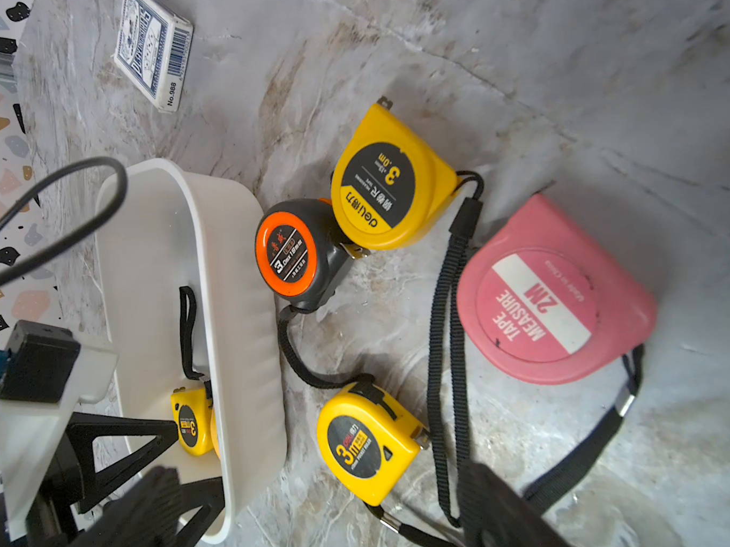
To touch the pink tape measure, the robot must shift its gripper 9 cm right, 2 cm up and 5 cm forward.
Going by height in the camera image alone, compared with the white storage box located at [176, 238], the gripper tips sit lower.
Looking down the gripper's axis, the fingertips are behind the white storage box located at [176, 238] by 26 cm.
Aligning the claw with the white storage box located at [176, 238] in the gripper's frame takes 14 cm left and 3 cm down.
